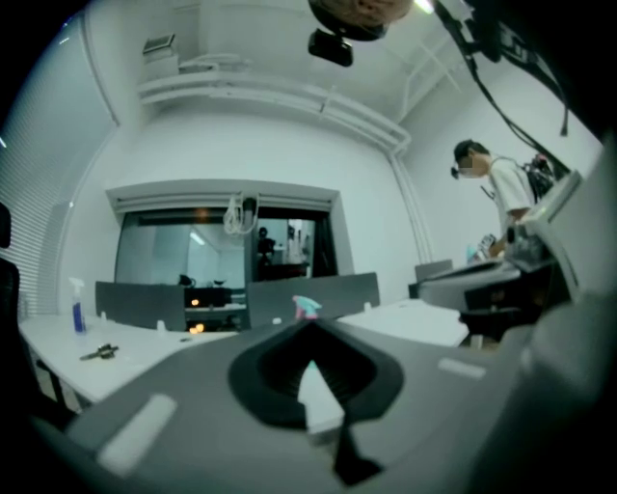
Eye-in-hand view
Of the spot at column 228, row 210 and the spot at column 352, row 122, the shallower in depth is the spot at column 228, row 210.
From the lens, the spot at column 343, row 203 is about 4.1 feet away.
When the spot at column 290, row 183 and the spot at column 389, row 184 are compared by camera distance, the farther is the spot at column 389, row 184.
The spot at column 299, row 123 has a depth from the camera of 4.7 feet.
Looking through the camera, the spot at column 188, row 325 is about 3.3 feet away.
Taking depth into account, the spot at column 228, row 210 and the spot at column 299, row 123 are 4.4 feet apart.
